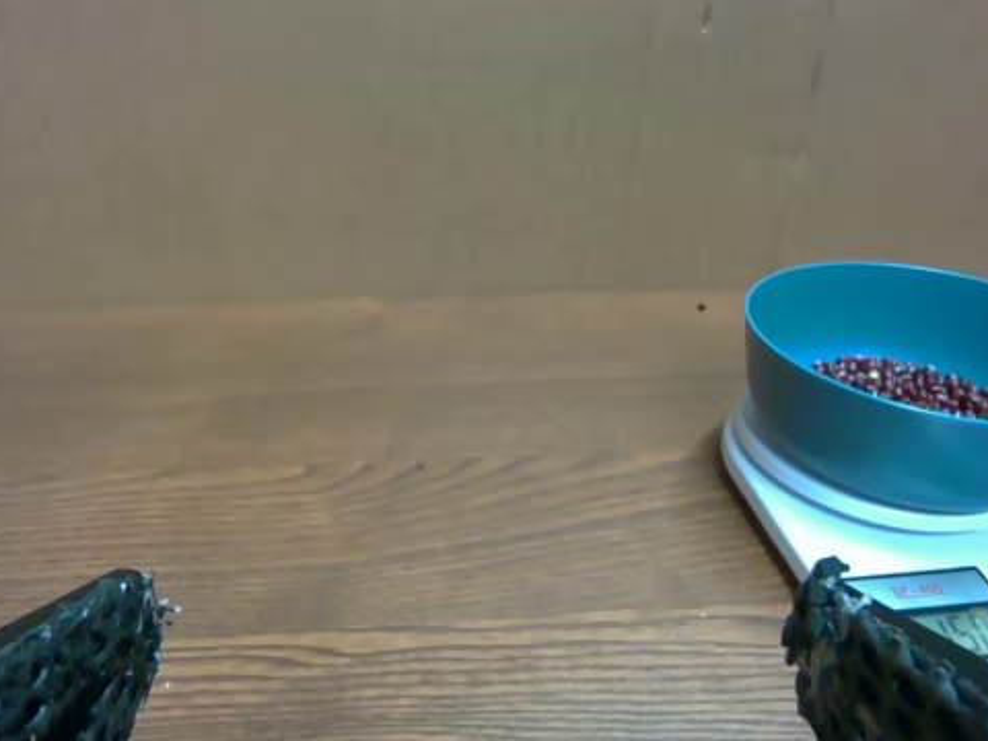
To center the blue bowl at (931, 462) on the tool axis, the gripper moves 18.4 cm to the right and 8.1 cm down.
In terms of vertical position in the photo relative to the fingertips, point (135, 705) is further down.
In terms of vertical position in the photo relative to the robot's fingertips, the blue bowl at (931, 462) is further up.
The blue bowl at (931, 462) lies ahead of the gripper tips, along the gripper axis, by 15.9 cm.
